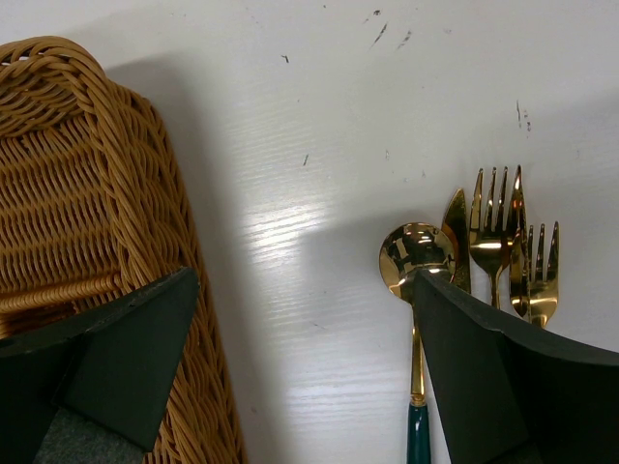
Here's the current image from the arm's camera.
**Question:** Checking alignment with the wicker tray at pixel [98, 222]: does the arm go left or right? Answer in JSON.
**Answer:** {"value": "left"}

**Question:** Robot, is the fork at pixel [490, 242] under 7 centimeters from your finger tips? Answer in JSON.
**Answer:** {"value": false}

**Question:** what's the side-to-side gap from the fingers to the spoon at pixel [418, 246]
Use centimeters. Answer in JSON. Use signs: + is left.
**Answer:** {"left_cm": -5.4}

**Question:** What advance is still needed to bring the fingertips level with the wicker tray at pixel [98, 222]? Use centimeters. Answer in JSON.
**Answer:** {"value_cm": 7.9}

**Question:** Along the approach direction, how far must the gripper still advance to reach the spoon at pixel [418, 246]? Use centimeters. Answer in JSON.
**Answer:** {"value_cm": 3.1}

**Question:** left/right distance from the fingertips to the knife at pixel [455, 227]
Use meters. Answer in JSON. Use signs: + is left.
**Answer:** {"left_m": -0.079}

